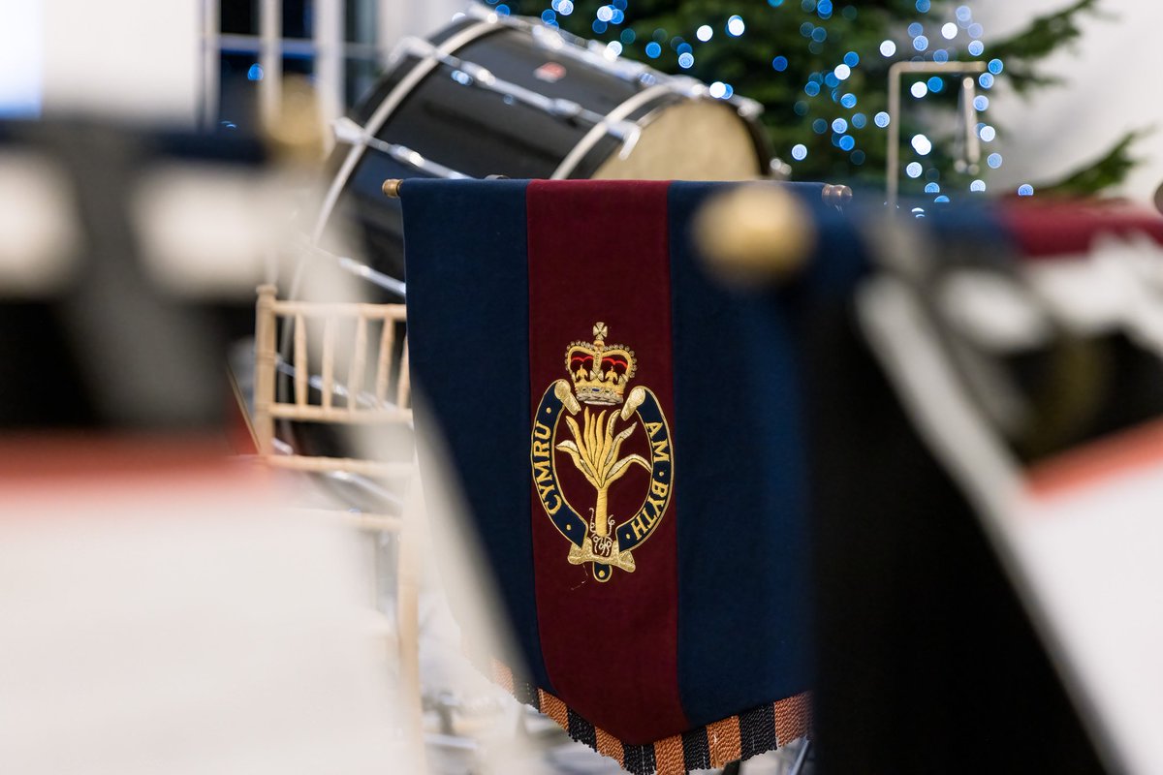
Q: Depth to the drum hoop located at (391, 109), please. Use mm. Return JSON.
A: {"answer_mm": 2852}
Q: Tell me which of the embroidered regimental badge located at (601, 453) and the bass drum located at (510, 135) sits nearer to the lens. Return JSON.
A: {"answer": "embroidered regimental badge"}
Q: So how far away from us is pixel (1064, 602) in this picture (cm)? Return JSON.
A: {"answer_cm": 121.5}
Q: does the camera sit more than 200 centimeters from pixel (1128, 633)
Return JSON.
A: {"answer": false}
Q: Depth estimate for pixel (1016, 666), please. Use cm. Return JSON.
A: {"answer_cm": 123.1}
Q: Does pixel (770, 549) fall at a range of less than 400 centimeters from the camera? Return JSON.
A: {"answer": true}
